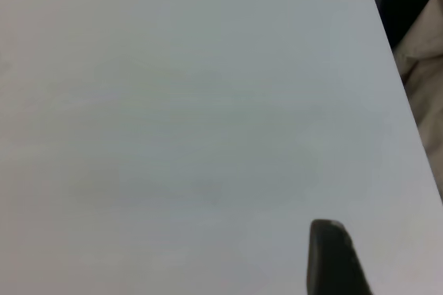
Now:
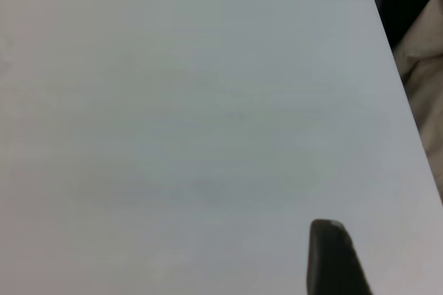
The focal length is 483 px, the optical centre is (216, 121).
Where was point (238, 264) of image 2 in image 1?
[239, 264]
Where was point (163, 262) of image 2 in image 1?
[164, 261]
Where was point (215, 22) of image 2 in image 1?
[216, 22]
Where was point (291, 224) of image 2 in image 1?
[291, 224]
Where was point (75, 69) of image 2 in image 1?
[75, 69]
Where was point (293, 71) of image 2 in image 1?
[293, 71]
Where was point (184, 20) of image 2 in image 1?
[185, 19]
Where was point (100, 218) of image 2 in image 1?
[101, 218]
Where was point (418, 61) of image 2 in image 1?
[418, 62]
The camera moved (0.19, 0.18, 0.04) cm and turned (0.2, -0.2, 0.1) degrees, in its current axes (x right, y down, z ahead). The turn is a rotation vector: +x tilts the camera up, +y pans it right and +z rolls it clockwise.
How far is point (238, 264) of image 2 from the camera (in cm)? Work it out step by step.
In image 1: (239, 264)
Lens distortion: small
With the camera's turn undone = (239, 264) rotated by (-0.2, 0.2, -0.1) degrees = (241, 266)
Shift in x = 241 - 238 = 3 px, too small to triangulate
Estimated depth: about 46.0 cm
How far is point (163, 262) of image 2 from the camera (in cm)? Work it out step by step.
In image 1: (164, 261)
Lens distortion: small
With the camera's turn undone = (164, 261) rotated by (-0.2, 0.2, -0.1) degrees = (166, 263)
Shift in x = 166 - 163 = 3 px, too small to triangulate
Estimated depth: about 45.9 cm
